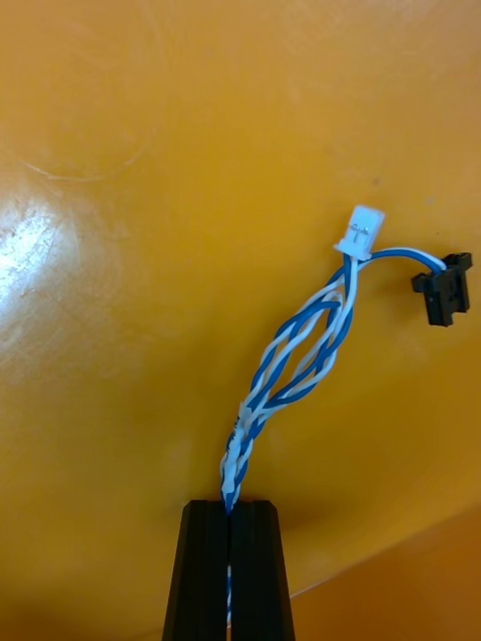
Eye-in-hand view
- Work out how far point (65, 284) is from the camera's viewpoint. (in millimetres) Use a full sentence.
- The range from the camera to point (65, 284) is 78 mm.
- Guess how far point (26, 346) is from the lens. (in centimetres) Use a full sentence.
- Relative to the camera, point (26, 346) sits at a depth of 8.4 cm.
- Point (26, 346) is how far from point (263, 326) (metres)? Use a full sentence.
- Going straight from point (263, 326) to point (26, 346) covers 0.051 m.
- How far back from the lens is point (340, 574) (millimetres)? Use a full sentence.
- In this image, the depth of point (340, 574) is roughly 116 mm.
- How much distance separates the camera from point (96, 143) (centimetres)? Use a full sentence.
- Seen from the camera, point (96, 143) lies at a depth of 6.7 cm.
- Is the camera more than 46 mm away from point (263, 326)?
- yes
